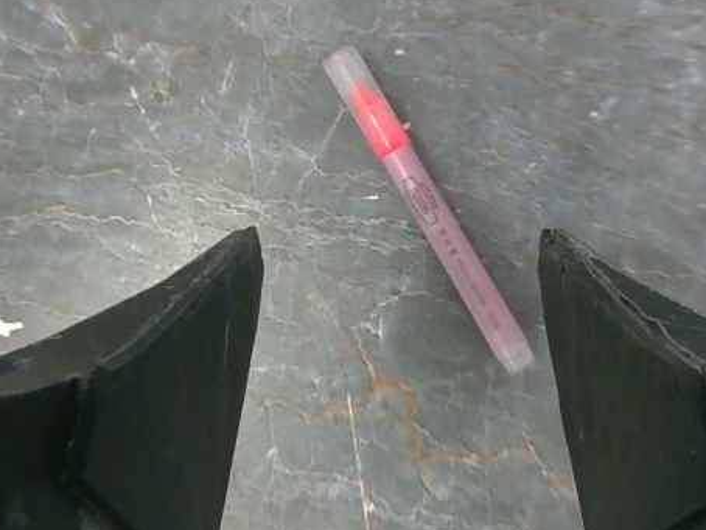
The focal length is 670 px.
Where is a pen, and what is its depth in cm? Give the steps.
Position in the image: (344, 64)
Endpoints: (336, 51), (522, 368)
Apparent span = sqrt((522 - 336)^2 + (368 - 51)^2) = 368 px
Actual span: about 12.2 cm
Distance = focal length * actual span / apparent span = 670 * 12.2 / 368 = 22.2 cm
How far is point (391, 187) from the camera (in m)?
0.230
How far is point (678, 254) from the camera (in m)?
0.223
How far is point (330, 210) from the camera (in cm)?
22.9
